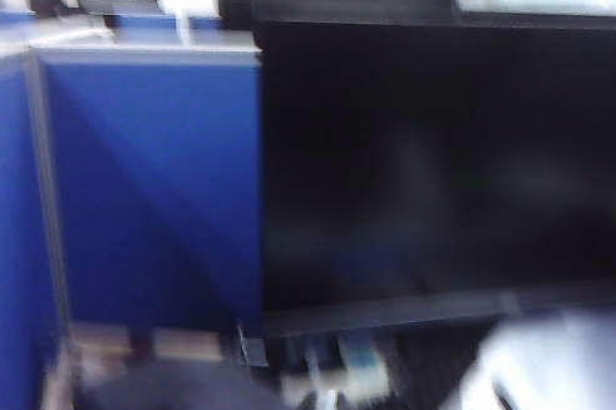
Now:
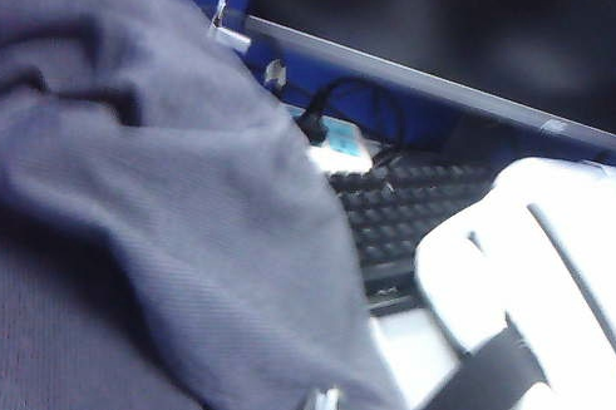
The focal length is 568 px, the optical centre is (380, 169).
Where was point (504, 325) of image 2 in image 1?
out of view
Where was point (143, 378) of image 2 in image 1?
out of view
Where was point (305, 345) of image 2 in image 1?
out of view
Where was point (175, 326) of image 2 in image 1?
out of view
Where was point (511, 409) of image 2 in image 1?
out of view
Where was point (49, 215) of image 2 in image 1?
out of view
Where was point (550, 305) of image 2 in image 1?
out of view
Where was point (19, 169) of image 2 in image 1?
out of view
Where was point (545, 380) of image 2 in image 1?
out of view
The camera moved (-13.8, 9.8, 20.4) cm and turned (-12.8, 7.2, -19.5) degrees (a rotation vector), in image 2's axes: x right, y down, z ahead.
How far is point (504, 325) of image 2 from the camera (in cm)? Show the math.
Same point in image 1: out of view, so can't triangulate
Depth ≈ 37.1 cm
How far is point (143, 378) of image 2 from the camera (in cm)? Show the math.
Same point in image 1: out of view, so can't triangulate
Depth ≈ 21.1 cm
